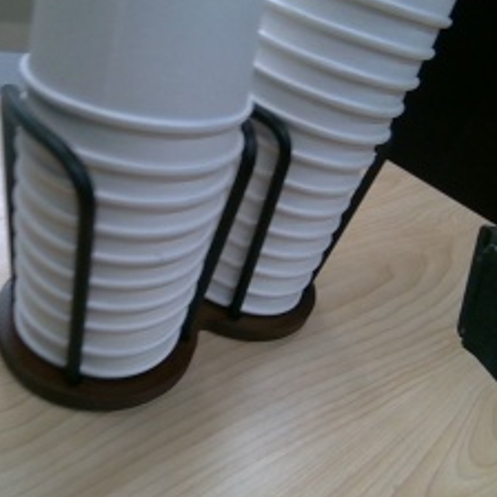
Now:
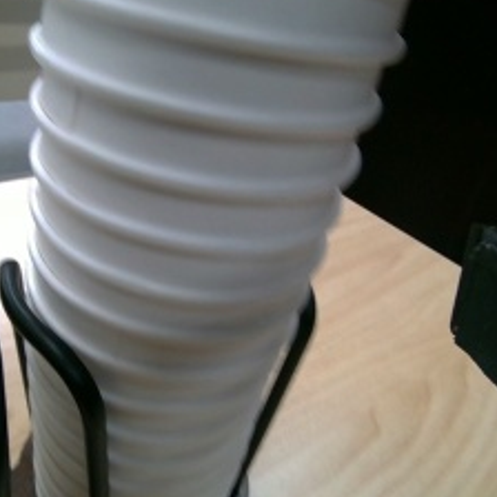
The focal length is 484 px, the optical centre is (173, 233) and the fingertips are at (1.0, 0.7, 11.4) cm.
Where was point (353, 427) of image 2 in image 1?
[375, 272]
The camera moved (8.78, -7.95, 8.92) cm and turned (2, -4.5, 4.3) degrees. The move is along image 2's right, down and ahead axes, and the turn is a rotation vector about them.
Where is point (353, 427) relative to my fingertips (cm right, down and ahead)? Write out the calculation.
Match in image 1: (375, 272)
Lens distortion: small
Corrected for the turn = (375, 272) rotated by (-2, 4.5, -4.3) degrees = (425, 273)
Disparity in y = 273 − 427 = -154 px
Pixels from centre = 273 − 233 = 40 px
Depth = (focal length × move down − pixels from centre × move ahead) / disparity = (484 × (-7.95) − 40 × 8.92) / (-154) = (-3847.8 − 356.8) / (-154) = -4204.6 / (-154) = 27.3 cm
Right of the camera ≈ 10.3 cm
Down from the camera ≈ 11.0 cm
Offset = (right, down, depth) − fingertips = (10.3, 11.0, 27.3) − (1.0, 0.7, 11.4) = (9.3, 10.3, 15.9) cm
Would the fingertips close on that exact spot? no
